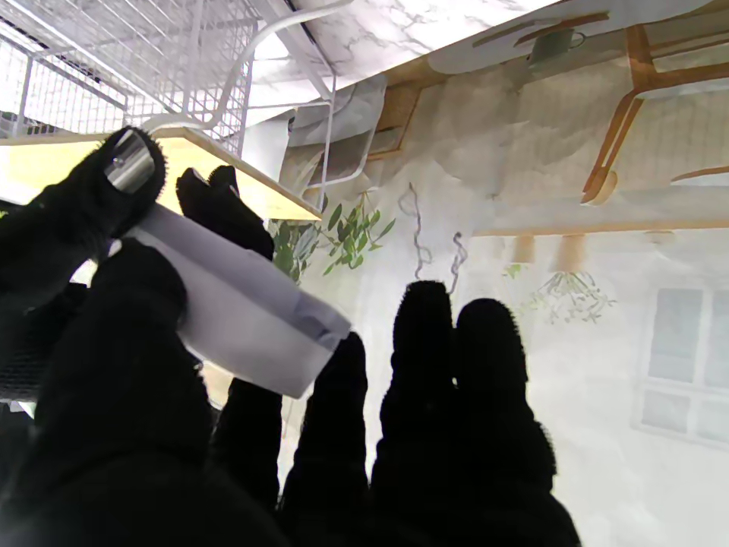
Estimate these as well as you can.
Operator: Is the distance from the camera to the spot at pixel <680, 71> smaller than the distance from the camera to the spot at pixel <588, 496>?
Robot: No.
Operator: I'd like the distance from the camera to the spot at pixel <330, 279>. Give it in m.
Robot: About 0.824 meters.
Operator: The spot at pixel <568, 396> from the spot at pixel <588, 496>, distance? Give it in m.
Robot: About 0.104 meters.
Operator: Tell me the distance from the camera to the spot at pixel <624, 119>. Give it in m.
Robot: About 0.567 meters.
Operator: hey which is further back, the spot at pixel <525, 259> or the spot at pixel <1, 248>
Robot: The spot at pixel <525, 259>.
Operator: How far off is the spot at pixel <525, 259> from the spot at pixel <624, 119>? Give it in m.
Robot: About 0.208 meters.
